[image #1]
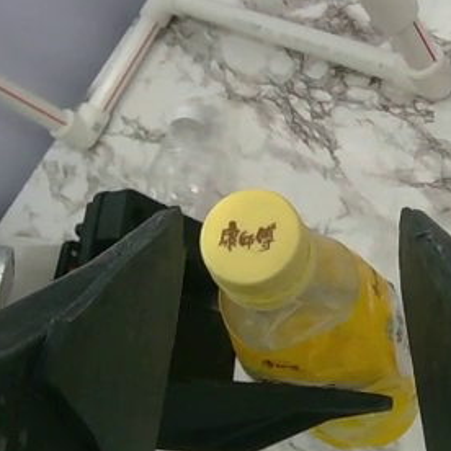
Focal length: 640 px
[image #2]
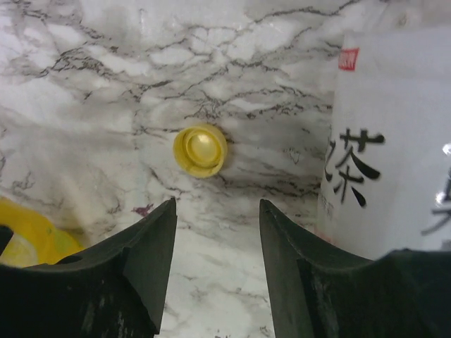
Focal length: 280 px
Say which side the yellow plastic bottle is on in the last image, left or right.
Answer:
left
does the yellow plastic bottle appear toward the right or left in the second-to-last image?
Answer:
right
